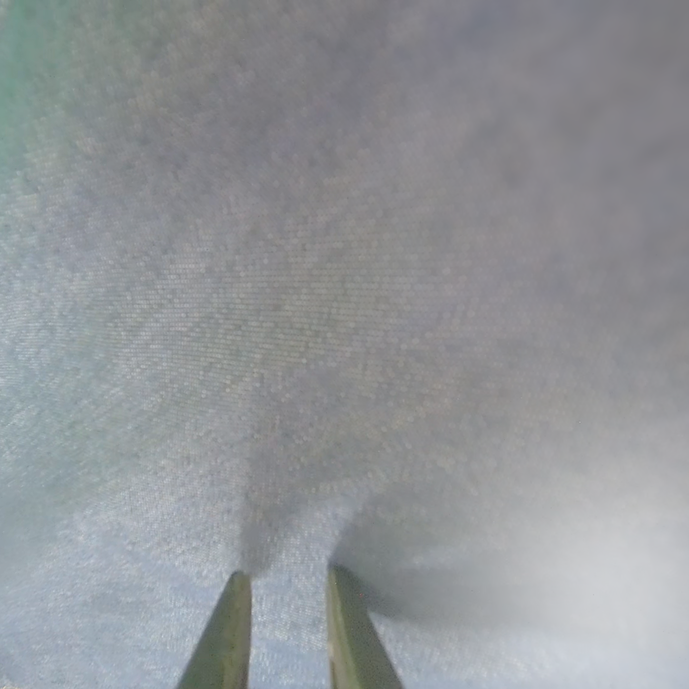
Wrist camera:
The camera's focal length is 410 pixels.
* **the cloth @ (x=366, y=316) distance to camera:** 6.8cm
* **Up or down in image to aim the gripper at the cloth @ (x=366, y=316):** up
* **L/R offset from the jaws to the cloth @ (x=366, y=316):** 1.4cm right
